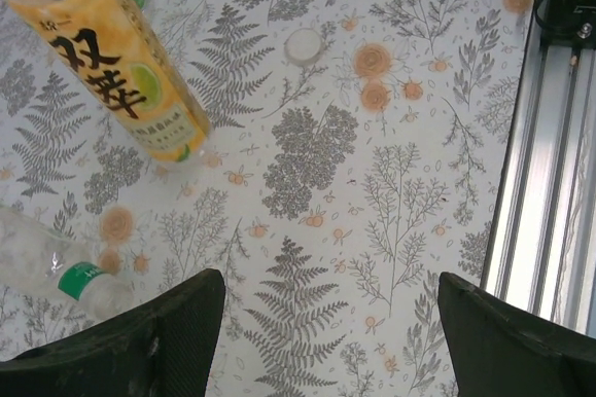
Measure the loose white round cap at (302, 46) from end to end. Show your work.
True span ≈ 4.3 cm
Edges: (294, 62), (313, 29)
Apparent span = √((313 − 294)² + (62 − 29)²) = 38 px
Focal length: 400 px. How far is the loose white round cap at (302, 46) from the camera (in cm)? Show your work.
Distance from the camera = focal length × true span / apparent span = 400 × 4.3 / 38 = 45.3 cm
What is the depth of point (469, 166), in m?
0.387
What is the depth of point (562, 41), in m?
0.388
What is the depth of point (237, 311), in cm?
39.8
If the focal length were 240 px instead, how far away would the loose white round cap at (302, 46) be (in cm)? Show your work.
Distance from the camera = focal length × true span / apparent span = 240 × 4.3 / 38 = 27.2 cm
